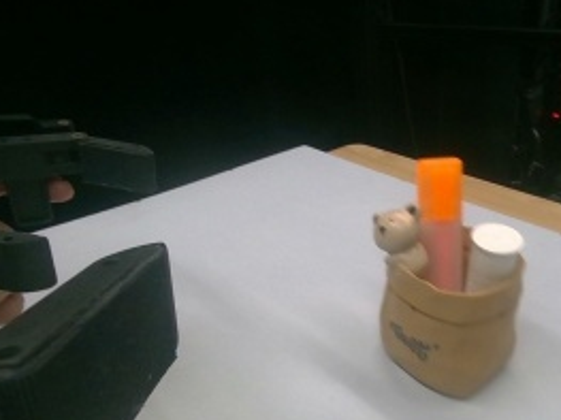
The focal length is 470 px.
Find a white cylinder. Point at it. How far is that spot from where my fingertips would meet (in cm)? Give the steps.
Where the fingertips would meet: at (386, 255), depth ≈ 11.2 cm
White cylinder: at (495, 241), depth ≈ 24.0 cm
Forward = object depth − fingertip depth = 24.0 − 11.2 = 12.8 cm
Right of the fingertips ≈ 6.7 cm
Down from the fingertips ≈ 0.1 cm
Distance = √(forward² + right² + down²) = √(12.8² + 6.7² + 0.1²) = 14.4 cm
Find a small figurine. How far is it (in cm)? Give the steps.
Position in the image: (395, 222)
Edges: (393, 210), (404, 265)
Apparent size = √((404 − 393)² + (265 − 210)²) = 56 px
Real size ≈ 3.1 cm
Distance = focal length × real size ÷ apparent size = 470 × 3.1 ÷ 56 = 26.0 cm
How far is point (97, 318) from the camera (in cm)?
6.5
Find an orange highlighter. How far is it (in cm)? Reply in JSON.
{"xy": [438, 169], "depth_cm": 26.9}
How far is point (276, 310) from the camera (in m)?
0.356
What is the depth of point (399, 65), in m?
1.460
